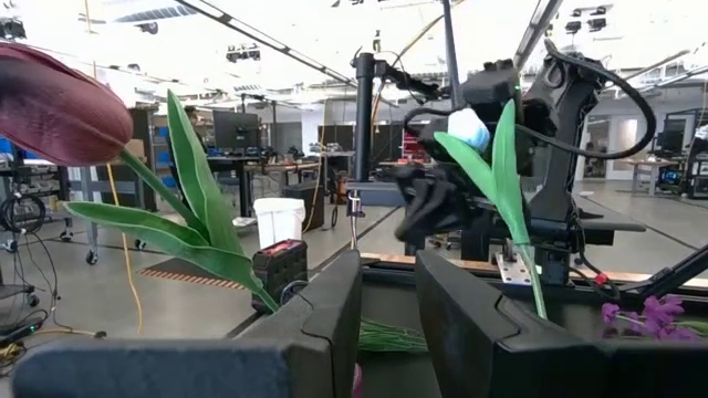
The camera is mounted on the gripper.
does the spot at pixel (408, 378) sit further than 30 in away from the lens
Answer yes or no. no
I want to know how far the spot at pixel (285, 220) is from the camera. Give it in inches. 119.2 in
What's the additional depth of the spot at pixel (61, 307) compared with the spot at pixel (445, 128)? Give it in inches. 81.1 in
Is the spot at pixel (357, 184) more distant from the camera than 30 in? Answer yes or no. yes
